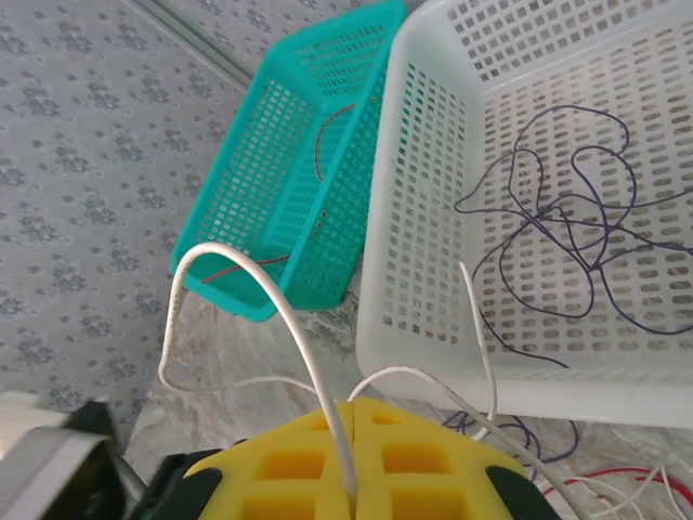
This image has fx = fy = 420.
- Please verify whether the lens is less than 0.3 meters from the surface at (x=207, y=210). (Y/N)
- N
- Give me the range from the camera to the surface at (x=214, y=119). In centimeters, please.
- 81.0 centimeters
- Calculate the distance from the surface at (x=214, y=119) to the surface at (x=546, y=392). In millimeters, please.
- 777 millimeters
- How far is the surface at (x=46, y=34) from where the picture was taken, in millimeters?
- 617 millimeters
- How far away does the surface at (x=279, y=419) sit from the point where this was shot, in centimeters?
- 46.7 centimeters
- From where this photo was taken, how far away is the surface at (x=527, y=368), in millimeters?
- 304 millimeters
